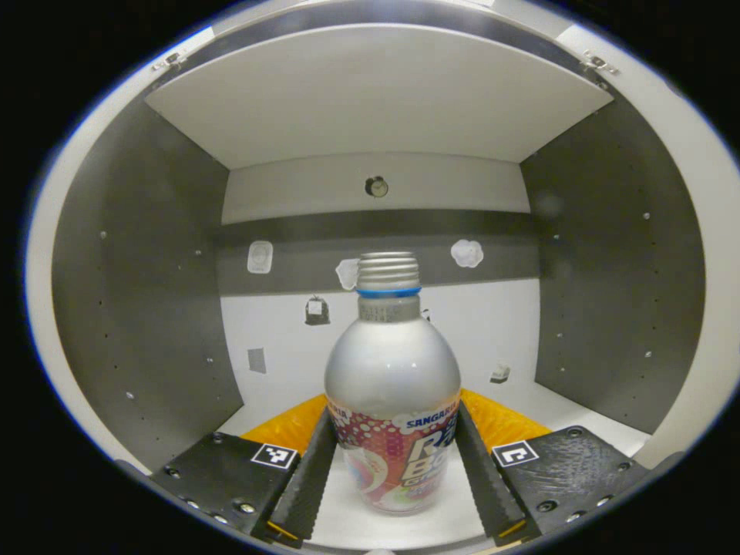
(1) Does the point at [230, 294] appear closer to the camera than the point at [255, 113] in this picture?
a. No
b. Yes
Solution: a. No
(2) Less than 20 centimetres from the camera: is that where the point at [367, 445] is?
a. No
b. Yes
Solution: b. Yes
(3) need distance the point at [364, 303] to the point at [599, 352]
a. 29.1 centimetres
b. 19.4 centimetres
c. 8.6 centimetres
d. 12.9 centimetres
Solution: a. 29.1 centimetres
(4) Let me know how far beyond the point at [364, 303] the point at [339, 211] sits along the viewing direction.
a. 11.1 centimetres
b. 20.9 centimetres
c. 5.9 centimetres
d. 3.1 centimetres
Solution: b. 20.9 centimetres
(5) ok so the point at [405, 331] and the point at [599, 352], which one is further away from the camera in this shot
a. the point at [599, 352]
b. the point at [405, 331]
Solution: a. the point at [599, 352]
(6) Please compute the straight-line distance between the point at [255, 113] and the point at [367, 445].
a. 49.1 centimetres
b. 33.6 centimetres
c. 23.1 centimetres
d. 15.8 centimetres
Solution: b. 33.6 centimetres
